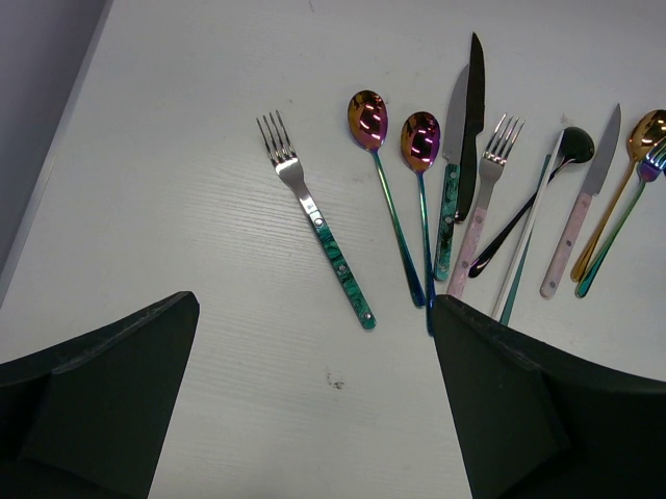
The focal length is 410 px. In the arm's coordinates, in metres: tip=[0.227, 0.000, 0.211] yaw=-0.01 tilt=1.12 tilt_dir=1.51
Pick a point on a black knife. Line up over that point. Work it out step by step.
Black knife: at (475, 111)
Going straight down, the gripper lands at: (296, 331)
Error right in the picture ~ 0.172 m
Error up in the picture ~ 0.219 m
Picture right, in the arm's axes = (cos(yaw), sin(yaw)) = (cos(-0.01), sin(-0.01)) = (1.000, -0.010)
Picture up, in the arm's axes = (-sin(yaw), cos(yaw)) = (0.010, 1.000)
Move = error right * picture right + error up * picture up = 0.172 * (1.000, -0.010) + 0.219 * (0.010, 1.000) = (0.174, 0.217) m
New position = tip + move = (0.227, 0.000) + (0.174, 0.217) = (0.401, 0.217) m
Distance to move = sqrt(0.174**2 + 0.217**2) = 0.278 m
Lined up already (within 0.02 m)? 0.278 >= 0.02, so no
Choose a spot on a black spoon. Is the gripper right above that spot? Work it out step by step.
Black spoon: at (577, 148)
Going straight down, the gripper lands at: (296, 331)
Error right in the picture ~ 0.273 m
Error up in the picture ~ 0.183 m
Picture right, in the arm's axes = (cos(yaw), sin(yaw)) = (cos(-0.01), sin(-0.01)) = (1.000, -0.010)
Picture up, in the arm's axes = (-sin(yaw), cos(yaw)) = (0.010, 1.000)
Move = error right * picture right + error up * picture up = 0.273 * (1.000, -0.010) + 0.183 * (0.010, 1.000) = (0.275, 0.180) m
New position = tip + move = (0.227, 0.000) + (0.275, 0.180) = (0.502, 0.180) m
Distance to move = sqrt(0.275**2 + 0.180**2) = 0.329 m
Lined up (within 0.02 m)? 0.329 >= 0.02, so no
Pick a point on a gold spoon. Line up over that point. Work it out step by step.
Gold spoon: at (648, 132)
Going straight down, the gripper lands at: (296, 331)
Error right in the picture ~ 0.348 m
Error up in the picture ~ 0.200 m
Picture right, in the arm's axes = (cos(yaw), sin(yaw)) = (cos(-0.01), sin(-0.01)) = (1.000, -0.010)
Picture up, in the arm's axes = (-sin(yaw), cos(yaw)) = (0.010, 1.000)
Move = error right * picture right + error up * picture up = 0.348 * (1.000, -0.010) + 0.200 * (0.010, 1.000) = (0.350, 0.197) m
New position = tip + move = (0.227, 0.000) + (0.350, 0.197) = (0.577, 0.197) m
Distance to move = sqrt(0.350**2 + 0.197**2) = 0.402 m
Lined up already (within 0.02 m)? 0.402 >= 0.02, so no
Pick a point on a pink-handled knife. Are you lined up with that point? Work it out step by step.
Pink-handled knife: at (593, 184)
Going straight down, the gripper lands at: (296, 331)
Error right in the picture ~ 0.294 m
Error up in the picture ~ 0.149 m
Picture right, in the arm's axes = (cos(yaw), sin(yaw)) = (cos(-0.01), sin(-0.01)) = (1.000, -0.010)
Picture up, in the arm's axes = (-sin(yaw), cos(yaw)) = (0.010, 1.000)
Move = error right * picture right + error up * picture up = 0.294 * (1.000, -0.010) + 0.149 * (0.010, 1.000) = (0.295, 0.146) m
New position = tip + move = (0.227, 0.000) + (0.295, 0.146) = (0.522, 0.146) m
Distance to move = sqrt(0.295**2 + 0.146**2) = 0.329 m
Lined up (within 0.02 m)? 0.329 >= 0.02, so no
